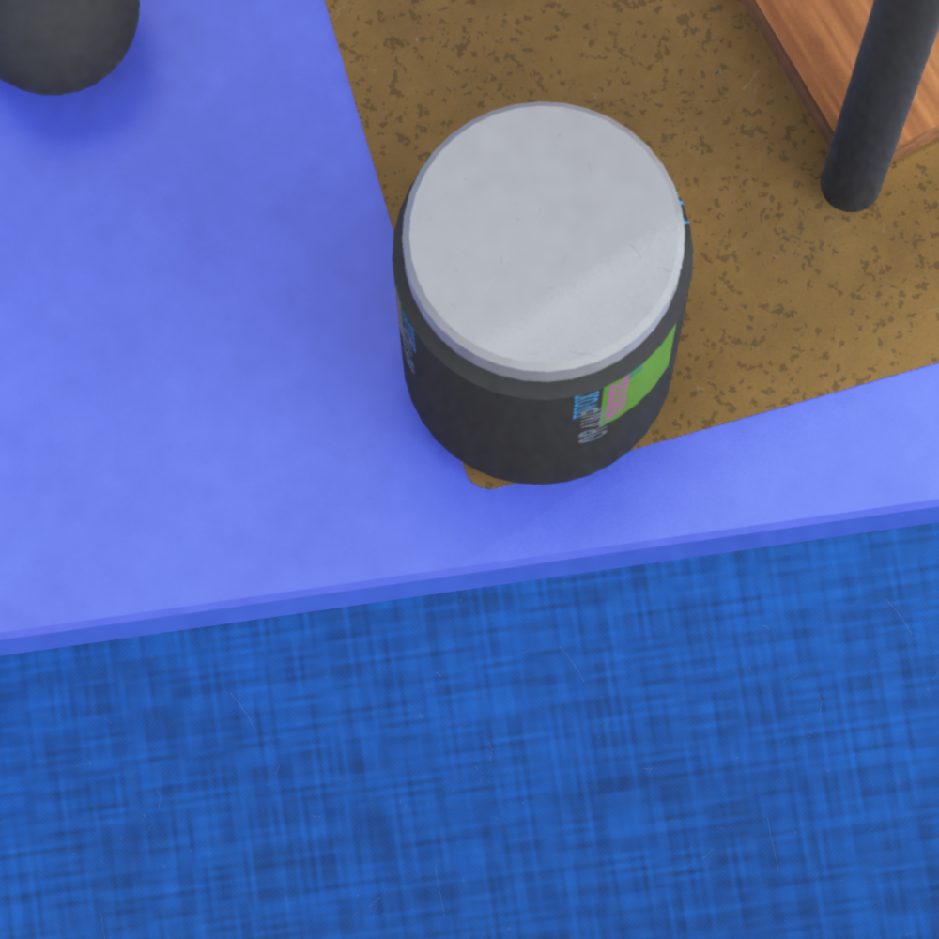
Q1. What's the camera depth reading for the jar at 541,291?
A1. The jar at 541,291 is at a depth of 36.4 inches.

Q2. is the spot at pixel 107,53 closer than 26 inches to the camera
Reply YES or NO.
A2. NO.

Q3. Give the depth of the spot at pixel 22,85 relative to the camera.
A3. Looking through the camera, the spot at pixel 22,85 is about 41.4 inches away.

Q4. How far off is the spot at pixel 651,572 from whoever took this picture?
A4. The estimated depth of the spot at pixel 651,572 from the camera is 77.8 inches.

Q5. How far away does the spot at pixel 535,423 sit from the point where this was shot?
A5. The spot at pixel 535,423 has a depth from the camera of 38.1 inches.

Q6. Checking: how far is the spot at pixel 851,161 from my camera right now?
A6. The depth of the spot at pixel 851,161 is 40.3 inches.

